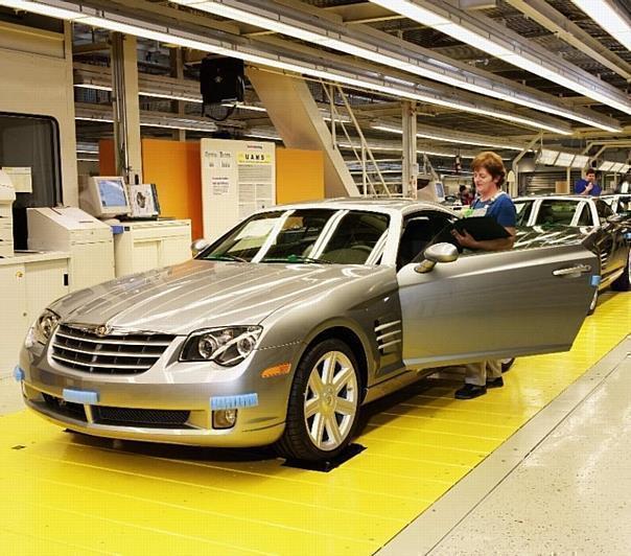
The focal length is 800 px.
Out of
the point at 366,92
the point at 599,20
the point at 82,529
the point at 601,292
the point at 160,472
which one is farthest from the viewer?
the point at 366,92

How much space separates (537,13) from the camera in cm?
804

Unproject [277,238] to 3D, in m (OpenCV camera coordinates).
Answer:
(-0.24, -0.25, 5.09)

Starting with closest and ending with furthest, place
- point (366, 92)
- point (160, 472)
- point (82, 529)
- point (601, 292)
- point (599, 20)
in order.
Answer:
1. point (82, 529)
2. point (160, 472)
3. point (599, 20)
4. point (601, 292)
5. point (366, 92)

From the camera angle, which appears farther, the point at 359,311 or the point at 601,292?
the point at 601,292

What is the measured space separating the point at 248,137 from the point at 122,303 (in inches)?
653

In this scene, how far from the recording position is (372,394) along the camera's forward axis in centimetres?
440

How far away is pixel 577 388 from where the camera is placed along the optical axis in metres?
5.66

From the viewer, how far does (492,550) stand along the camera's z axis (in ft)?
10.2

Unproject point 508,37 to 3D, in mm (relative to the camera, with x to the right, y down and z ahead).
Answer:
(2095, -2618, 8664)

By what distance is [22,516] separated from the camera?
353 centimetres

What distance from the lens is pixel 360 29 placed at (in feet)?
29.0

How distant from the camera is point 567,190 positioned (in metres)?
24.8

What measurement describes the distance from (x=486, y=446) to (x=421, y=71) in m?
6.60

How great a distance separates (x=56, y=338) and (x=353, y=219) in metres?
1.92

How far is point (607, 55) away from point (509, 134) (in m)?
12.9

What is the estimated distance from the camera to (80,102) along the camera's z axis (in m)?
15.1

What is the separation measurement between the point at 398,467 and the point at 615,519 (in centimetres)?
111

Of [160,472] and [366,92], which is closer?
[160,472]

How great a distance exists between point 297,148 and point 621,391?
26.6 feet

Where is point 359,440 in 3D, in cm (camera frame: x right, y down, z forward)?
(25, 93, 455)

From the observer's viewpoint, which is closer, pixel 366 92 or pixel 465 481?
pixel 465 481

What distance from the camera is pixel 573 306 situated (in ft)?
17.2
